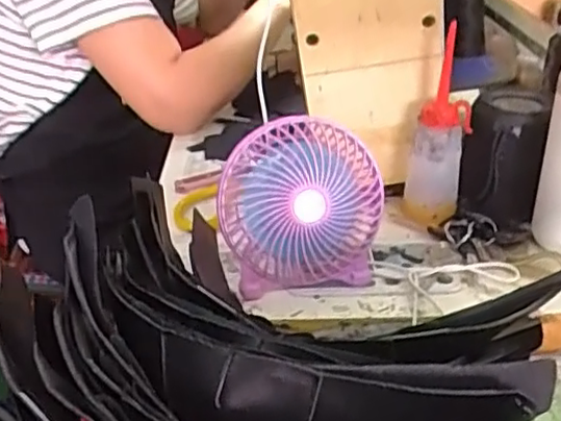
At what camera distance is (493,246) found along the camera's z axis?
0.600 metres

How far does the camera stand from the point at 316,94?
0.660 meters

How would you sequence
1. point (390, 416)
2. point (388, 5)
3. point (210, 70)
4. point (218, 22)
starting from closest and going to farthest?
point (390, 416) < point (388, 5) < point (210, 70) < point (218, 22)

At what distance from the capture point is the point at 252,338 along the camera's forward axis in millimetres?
386

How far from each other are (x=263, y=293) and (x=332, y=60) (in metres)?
0.234

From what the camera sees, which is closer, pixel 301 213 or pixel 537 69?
pixel 301 213

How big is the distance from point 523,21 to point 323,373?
3.119ft

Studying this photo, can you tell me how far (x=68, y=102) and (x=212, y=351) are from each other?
67.2 cm

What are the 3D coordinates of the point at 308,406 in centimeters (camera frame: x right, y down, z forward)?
(1.4, 9.8, 34.8)

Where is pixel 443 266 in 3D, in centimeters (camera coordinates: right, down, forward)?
(13.9, 4.7, 58.7)

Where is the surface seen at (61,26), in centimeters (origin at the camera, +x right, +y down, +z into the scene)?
(-27.2, -22.9, 87.4)

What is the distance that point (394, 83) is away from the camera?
66.3 cm

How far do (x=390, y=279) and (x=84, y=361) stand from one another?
26.5 cm

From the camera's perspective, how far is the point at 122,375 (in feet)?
1.299

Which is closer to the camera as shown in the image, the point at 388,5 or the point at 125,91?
the point at 388,5

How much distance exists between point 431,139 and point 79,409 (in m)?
0.383

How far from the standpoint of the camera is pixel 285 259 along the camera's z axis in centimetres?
56.2

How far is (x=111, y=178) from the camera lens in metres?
0.945

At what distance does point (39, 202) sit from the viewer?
37.98 inches

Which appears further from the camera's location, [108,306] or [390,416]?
[108,306]

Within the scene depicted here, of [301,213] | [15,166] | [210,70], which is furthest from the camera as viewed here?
[15,166]

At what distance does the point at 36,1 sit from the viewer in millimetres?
878

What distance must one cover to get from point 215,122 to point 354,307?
1.390ft
